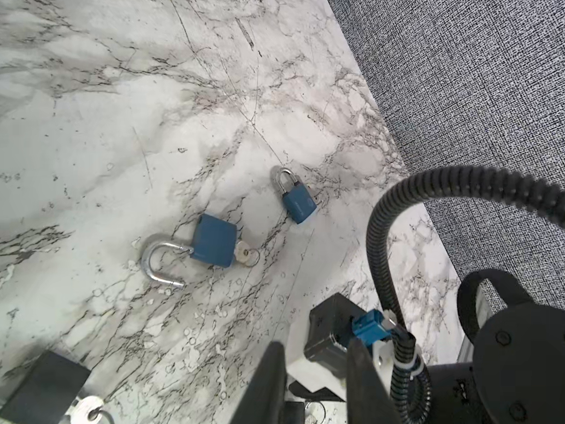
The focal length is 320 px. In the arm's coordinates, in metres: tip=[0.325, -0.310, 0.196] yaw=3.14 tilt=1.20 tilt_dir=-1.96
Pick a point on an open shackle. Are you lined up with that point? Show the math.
Open shackle: at (148, 255)
Where the gripper would land, going straight down: (106, 383)
Error right in the picture ~ 0.003 m
Error up in the picture ~ 0.078 m
Picture right, in the arm's axes = (cos(yaw), sin(yaw)) = (cos(3.14), sin(3.14)) = (-1.000, 0.002)
Picture up, in the arm's axes = (-sin(yaw), cos(yaw)) = (-0.002, -1.000)
Move = error right * picture right + error up * picture up = 0.003 * (-1.000, 0.002) + 0.078 * (-0.002, -1.000) = (-0.003, -0.078) m
New position = tip + move = (0.325, -0.310) + (-0.003, -0.078) = (0.322, -0.388) m
Length of the move = sqrt((-0.003)**2 + (-0.078)**2) = 0.078 m
Lined up (within 0.02 m)? 0.078 >= 0.02, so no
